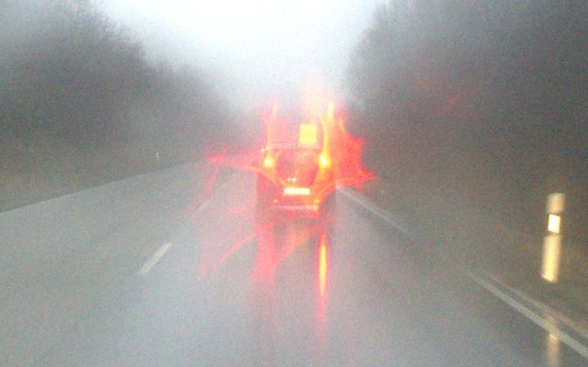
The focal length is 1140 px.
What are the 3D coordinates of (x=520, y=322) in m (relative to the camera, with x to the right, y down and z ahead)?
(2.56, 1.50, 12.99)

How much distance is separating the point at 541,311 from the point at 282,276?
12644 mm

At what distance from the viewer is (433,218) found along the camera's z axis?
21.2 metres

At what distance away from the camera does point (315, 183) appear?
22.9 m

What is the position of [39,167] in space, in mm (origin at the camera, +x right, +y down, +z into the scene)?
(-9389, -558, 42134)

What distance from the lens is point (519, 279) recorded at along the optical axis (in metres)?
12.8

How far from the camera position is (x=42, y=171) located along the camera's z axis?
41797 mm

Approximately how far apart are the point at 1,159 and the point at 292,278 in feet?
62.2

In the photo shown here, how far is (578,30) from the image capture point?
1395 inches

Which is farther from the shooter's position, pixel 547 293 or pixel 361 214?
pixel 361 214

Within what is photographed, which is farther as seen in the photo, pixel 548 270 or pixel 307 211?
pixel 307 211

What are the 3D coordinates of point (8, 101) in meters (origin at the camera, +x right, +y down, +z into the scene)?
(-11.64, -3.18, 46.32)

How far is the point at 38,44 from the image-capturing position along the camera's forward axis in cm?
5372

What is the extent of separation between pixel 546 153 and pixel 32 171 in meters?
30.0

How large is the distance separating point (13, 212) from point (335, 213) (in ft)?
22.3

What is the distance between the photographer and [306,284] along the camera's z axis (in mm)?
22923

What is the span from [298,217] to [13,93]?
87.1 ft

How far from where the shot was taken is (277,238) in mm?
22794

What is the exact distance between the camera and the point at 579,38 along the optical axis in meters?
35.6

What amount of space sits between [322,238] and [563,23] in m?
17.7
